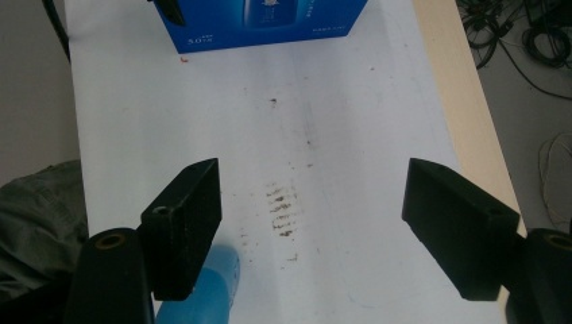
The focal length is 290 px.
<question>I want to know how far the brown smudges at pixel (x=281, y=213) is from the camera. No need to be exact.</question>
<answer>Estimated at 38 cm.</answer>
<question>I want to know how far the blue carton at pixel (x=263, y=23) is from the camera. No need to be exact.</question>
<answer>Estimated at 37 cm.</answer>
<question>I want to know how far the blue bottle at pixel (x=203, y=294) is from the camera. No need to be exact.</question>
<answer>Estimated at 21 cm.</answer>
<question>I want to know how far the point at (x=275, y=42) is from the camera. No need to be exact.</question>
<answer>Estimated at 42 cm.</answer>
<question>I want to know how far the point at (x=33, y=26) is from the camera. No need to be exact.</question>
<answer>Estimated at 104 cm.</answer>
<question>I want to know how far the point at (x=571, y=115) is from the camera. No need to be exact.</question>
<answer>Estimated at 118 cm.</answer>
